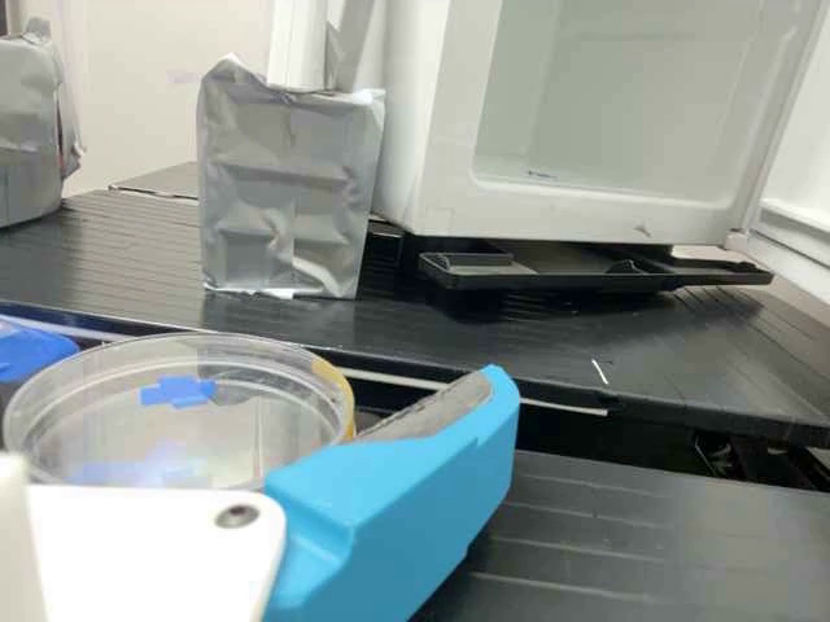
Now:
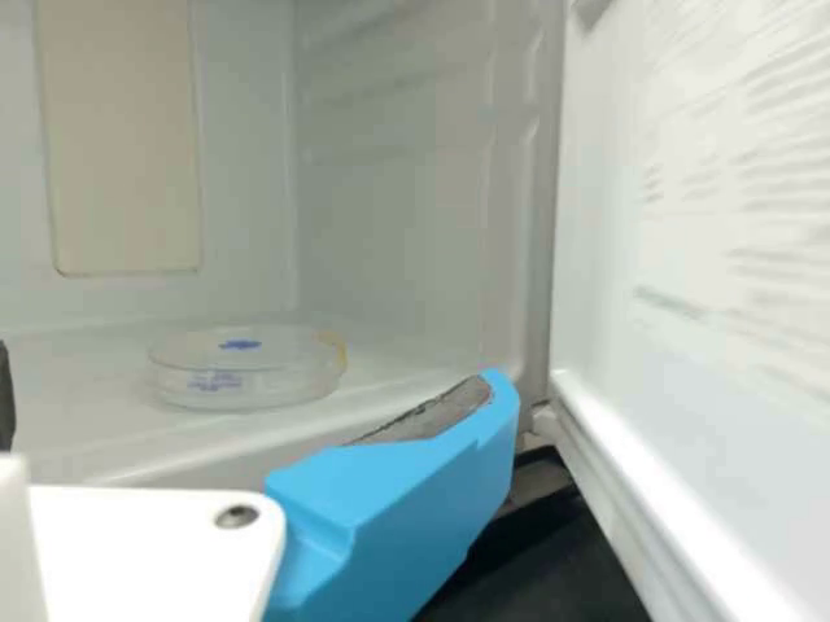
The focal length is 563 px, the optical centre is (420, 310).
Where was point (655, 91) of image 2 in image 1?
out of view
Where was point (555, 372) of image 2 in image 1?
[765, 200]
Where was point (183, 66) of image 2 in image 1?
out of view
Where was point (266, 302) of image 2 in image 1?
[507, 143]
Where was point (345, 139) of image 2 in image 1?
[612, 19]
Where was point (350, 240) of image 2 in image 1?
[595, 101]
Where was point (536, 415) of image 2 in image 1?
[730, 236]
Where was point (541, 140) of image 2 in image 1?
[795, 41]
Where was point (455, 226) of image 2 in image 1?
[702, 96]
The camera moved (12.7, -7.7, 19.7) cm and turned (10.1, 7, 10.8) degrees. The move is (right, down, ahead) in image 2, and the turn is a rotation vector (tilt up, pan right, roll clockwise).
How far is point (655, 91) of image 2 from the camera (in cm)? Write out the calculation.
Match in image 1: out of view, so can't triangulate
Estimated depth ≈ 17.3 cm
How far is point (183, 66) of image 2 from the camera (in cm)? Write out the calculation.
Match in image 1: out of view, so can't triangulate
Estimated depth ≈ 43.4 cm
